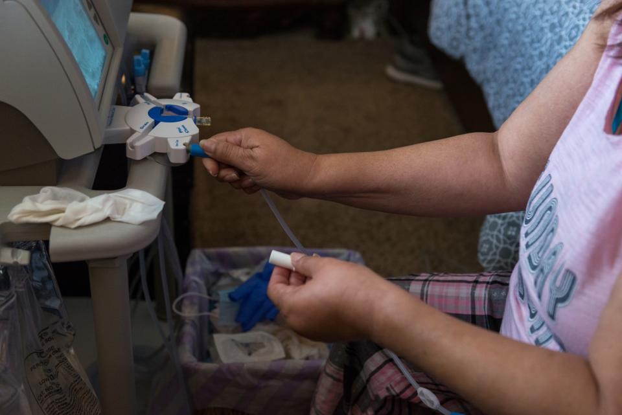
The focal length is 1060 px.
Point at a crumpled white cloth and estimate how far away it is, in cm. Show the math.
Pixel: (85, 208)
Edges: (11, 209), (163, 205)
Size in the image = √((163 − 11)² + (209 − 205)²) = 152 px
Physical size ≈ 20.9 cm
Depth = focal length × physical size ÷ size in the image = 1060 × 20.9 ÷ 152 = 145.8 cm
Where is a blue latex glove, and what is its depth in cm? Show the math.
Pixel: (254, 300)
Edges: (247, 331), (266, 262)
Size in the image = √((266 − 247)² + (331 − 262)²) = 72 px
Physical size ≈ 14.7 cm
Depth = focal length × physical size ÷ size in the image = 1060 × 14.7 ÷ 72 = 216.4 cm
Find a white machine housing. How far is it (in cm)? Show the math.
Pixel: (155, 127)
Edges: (105, 130), (195, 124)
Size in the image = √((195 − 105)² + (130 − 124)²) = 90 px
Physical size ≈ 13.8 cm
Depth = focal length × physical size ÷ size in the image = 1060 × 13.8 ÷ 90 = 162.5 cm
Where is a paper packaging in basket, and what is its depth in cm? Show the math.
Pixel: (248, 347)
Edges: (214, 345), (284, 351)
Size in the image = √((284 − 214)² + (351 − 345)²) = 70 px
Physical size ≈ 14.0 cm
Depth = focal length × physical size ÷ size in the image = 1060 × 14.0 ÷ 70 = 212.0 cm
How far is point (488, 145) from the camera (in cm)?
171.4
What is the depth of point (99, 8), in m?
1.682
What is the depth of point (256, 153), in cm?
165.5
